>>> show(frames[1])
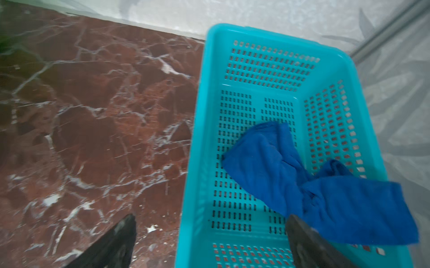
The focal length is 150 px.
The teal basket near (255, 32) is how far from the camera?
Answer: 259mm
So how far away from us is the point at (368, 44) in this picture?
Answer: 367mm
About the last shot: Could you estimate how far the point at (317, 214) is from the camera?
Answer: 215mm
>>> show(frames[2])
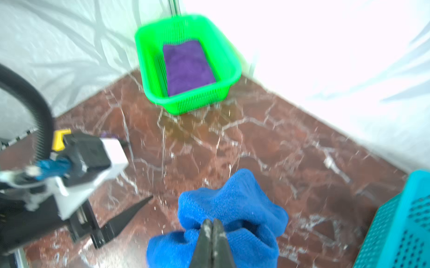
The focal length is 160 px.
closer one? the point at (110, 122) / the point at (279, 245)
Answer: The point at (279, 245)
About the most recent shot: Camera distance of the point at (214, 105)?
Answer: 498mm
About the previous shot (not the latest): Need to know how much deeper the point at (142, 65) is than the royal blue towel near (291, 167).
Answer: 63mm
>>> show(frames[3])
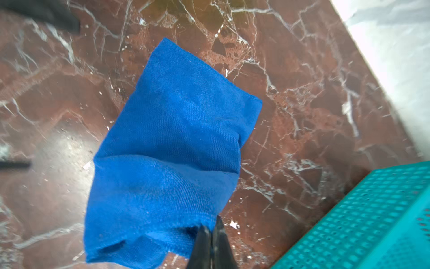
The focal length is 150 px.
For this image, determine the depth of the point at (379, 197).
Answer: 212mm
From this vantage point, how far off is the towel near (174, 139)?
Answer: 220mm
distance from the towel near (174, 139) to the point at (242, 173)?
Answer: 118mm
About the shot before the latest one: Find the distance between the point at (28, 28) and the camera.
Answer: 408mm
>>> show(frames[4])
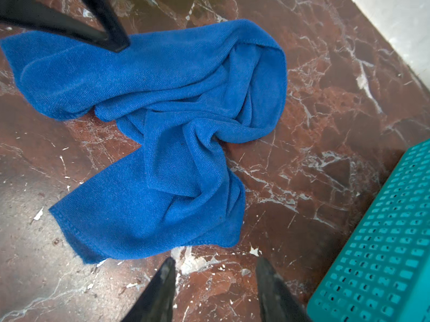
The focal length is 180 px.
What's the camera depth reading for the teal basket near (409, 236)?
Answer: 165mm
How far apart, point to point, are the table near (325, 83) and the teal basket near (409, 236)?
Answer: 204mm
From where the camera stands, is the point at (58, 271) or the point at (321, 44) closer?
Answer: The point at (58, 271)
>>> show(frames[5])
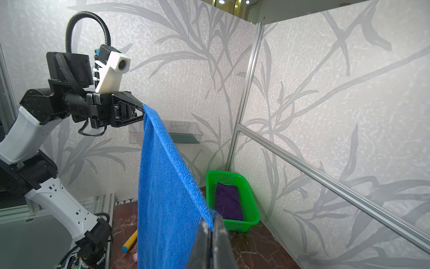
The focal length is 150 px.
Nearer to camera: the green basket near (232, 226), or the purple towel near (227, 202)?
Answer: The green basket
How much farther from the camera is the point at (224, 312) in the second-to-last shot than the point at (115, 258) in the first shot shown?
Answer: 119mm
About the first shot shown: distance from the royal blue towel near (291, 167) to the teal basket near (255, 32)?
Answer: 227mm
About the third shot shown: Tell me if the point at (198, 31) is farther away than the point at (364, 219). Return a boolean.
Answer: True
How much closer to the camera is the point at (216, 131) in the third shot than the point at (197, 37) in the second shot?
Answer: 390mm
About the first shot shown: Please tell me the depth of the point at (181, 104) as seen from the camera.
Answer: 314mm
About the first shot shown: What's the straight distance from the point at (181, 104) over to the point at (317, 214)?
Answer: 287mm
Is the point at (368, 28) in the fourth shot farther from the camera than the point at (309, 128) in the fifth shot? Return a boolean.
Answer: False
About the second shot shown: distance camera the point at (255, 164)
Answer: 400mm
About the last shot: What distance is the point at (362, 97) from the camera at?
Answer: 498mm
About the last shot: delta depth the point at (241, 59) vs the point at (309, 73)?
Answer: 248mm
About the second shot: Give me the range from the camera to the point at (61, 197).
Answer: 164mm
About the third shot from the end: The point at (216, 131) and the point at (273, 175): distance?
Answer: 121mm
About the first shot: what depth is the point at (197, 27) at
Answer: 394mm
